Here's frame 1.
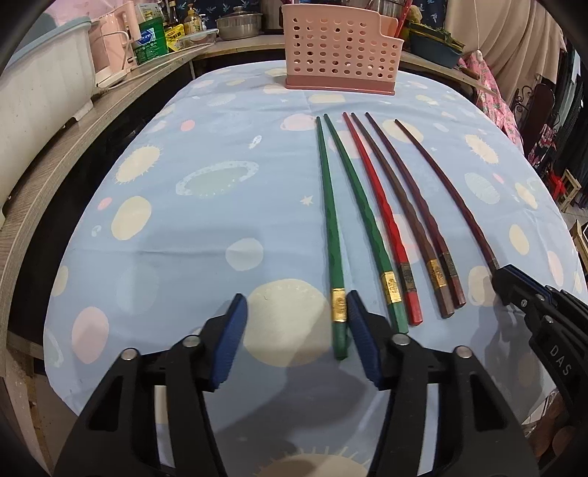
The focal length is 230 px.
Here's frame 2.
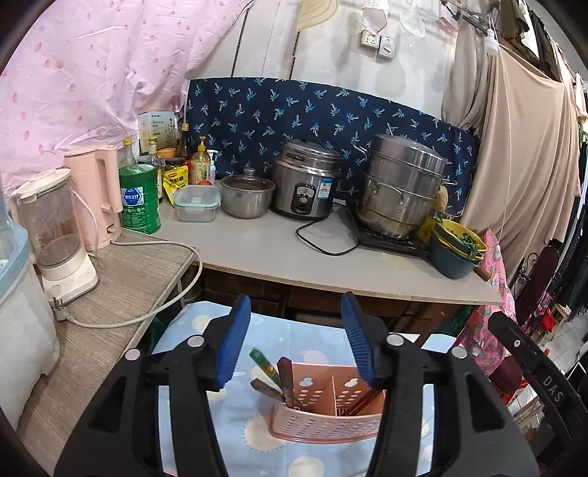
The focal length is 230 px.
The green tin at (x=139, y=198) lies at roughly 18.9 inches from the camera.
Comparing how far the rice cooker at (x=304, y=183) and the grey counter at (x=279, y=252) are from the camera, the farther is the rice cooker.
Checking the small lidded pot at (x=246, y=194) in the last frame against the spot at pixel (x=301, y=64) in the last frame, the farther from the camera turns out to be the spot at pixel (x=301, y=64) in the last frame.
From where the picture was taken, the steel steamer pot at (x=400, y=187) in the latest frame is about 24.5 inches away.
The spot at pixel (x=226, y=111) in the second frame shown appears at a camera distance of 34.5 inches.
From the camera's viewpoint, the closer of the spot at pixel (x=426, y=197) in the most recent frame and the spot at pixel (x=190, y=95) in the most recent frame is the spot at pixel (x=426, y=197) in the most recent frame.
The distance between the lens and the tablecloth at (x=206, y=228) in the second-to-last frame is 6.1 inches.
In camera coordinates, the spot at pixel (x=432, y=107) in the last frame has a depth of 34.4 inches.
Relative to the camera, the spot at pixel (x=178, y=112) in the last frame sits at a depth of 33.7 inches.
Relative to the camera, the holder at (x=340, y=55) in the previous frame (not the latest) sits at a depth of 9.7 inches.
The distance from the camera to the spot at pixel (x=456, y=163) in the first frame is 7.8 inches.
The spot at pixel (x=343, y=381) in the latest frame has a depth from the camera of 9.2 inches.
